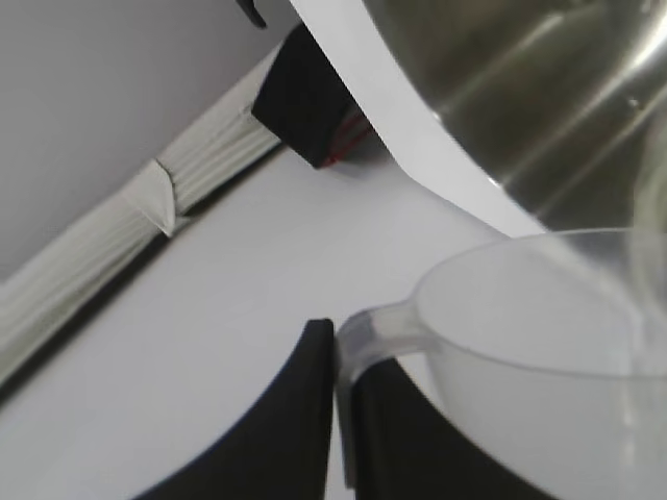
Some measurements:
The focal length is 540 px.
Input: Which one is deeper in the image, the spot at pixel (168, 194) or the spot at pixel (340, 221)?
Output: the spot at pixel (168, 194)
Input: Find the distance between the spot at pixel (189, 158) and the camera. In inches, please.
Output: 42.0 inches
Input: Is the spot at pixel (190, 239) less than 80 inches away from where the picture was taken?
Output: yes
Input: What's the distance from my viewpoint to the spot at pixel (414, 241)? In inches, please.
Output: 26.6 inches
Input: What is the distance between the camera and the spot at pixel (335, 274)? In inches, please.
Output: 27.1 inches
